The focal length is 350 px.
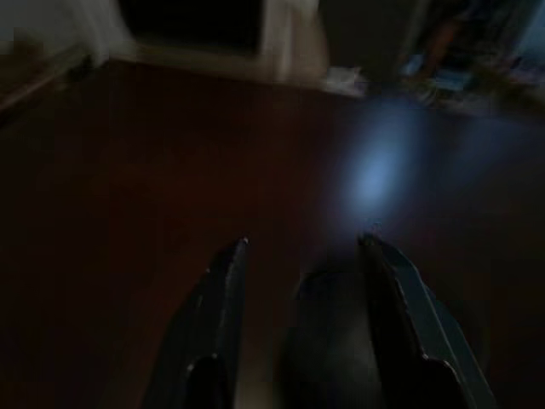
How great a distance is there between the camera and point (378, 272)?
0.090m

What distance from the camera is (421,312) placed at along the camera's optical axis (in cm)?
7.3

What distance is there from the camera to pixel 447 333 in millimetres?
69

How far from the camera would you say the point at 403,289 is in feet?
0.257

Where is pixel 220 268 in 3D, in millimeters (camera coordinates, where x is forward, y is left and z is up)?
(89, 14, -17)

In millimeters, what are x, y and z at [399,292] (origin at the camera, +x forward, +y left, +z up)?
(78, -28, -20)

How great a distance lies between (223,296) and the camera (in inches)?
3.11

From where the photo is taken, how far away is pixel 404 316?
7.3cm

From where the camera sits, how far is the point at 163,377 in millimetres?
62

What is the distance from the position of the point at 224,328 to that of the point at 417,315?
0.132 feet

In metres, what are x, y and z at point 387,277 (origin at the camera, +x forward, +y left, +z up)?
(0.084, -0.027, -0.018)

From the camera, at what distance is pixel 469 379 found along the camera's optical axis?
6.1cm

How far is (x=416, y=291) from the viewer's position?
7.8cm
